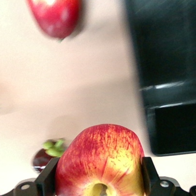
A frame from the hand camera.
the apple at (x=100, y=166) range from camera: 13.4 cm
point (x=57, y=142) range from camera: 39.2 cm
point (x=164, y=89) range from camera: 30.0 cm
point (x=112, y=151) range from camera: 13.8 cm
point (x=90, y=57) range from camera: 29.2 cm
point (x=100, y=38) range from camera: 27.4 cm
